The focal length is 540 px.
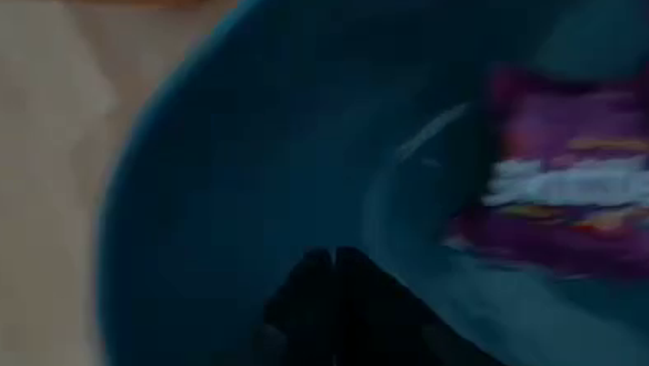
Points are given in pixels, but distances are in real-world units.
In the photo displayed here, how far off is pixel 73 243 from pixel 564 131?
0.689 feet

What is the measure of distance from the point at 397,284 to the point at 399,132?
10.4 cm

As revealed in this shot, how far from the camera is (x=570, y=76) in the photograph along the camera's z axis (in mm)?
170

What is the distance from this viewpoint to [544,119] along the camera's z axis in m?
0.159

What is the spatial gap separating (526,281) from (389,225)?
47 mm

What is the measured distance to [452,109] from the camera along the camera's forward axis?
0.183m

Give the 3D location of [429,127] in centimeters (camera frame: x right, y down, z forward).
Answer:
(3.5, -1.9, 18.5)

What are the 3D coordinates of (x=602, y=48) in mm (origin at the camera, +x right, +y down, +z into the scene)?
(82, -40, 167)

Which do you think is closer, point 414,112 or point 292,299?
point 292,299

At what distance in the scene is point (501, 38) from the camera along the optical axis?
0.572 feet

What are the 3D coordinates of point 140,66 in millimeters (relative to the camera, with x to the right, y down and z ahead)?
(-79, -50, 222)

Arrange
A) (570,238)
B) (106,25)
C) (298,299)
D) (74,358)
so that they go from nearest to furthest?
(298,299), (570,238), (106,25), (74,358)

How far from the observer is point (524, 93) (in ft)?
0.532

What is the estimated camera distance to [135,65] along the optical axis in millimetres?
223

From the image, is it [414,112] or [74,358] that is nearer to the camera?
[414,112]

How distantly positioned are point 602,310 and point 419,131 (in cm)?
8.0

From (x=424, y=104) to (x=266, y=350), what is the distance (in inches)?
5.24

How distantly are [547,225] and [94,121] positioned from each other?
18.7cm

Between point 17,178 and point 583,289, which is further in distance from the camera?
point 17,178

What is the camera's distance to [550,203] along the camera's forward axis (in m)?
0.157

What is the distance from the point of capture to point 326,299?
0.261ft

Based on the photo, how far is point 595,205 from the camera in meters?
0.155

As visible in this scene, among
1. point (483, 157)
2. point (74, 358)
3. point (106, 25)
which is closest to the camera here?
point (483, 157)
